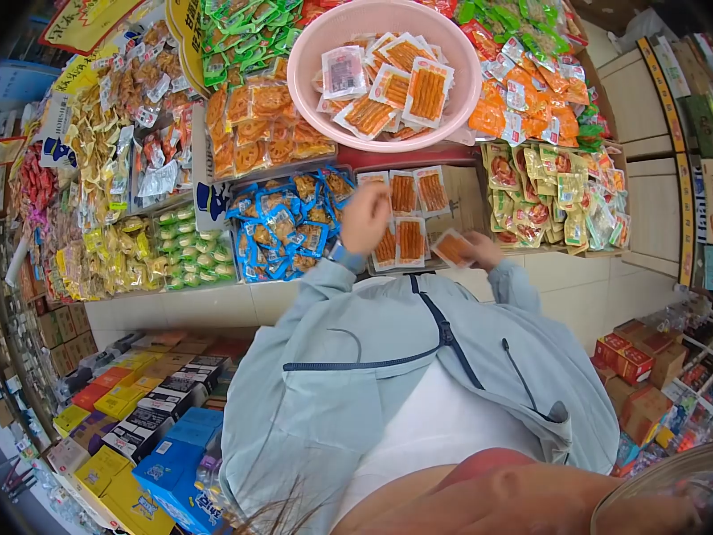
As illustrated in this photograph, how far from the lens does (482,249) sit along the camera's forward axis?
520 millimetres

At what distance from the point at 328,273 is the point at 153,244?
0.612m

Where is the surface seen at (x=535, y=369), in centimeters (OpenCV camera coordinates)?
(17.1, 9.7, 21.0)

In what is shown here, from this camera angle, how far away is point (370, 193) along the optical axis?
0.416 metres

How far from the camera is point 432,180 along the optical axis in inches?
24.13

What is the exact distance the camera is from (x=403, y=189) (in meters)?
0.618

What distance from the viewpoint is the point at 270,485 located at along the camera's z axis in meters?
0.153

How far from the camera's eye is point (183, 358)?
1.272 metres

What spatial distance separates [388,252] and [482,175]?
0.296 metres

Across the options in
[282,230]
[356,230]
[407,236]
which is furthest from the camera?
[407,236]

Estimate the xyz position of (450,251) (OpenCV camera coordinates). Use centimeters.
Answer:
(20.9, -3.6, 58.9)

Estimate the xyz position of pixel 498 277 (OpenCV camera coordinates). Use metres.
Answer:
(0.270, 0.018, 0.473)

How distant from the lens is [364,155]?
1.990 feet

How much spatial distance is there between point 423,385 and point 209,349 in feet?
5.457

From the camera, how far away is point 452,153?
1.951 ft

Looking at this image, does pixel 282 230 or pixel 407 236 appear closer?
pixel 282 230

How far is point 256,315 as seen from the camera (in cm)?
159.2

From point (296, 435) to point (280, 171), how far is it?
0.549 m

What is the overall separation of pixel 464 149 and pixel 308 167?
1.234 feet

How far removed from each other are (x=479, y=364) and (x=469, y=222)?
1.618ft

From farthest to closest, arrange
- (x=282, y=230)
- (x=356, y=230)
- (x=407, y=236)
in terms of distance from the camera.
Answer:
(x=407, y=236) → (x=282, y=230) → (x=356, y=230)

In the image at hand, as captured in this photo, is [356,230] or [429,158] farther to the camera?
[429,158]
